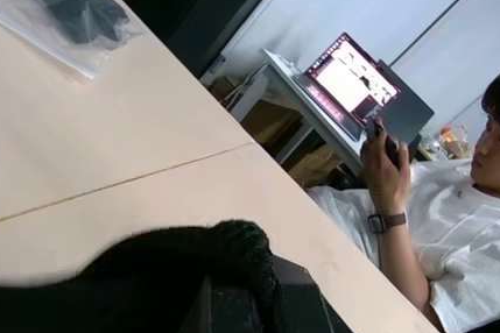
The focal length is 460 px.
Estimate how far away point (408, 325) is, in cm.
59.6
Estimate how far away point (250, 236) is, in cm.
8.7
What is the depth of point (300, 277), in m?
0.083
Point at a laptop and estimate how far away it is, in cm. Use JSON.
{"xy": [358, 85], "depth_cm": 152.4}
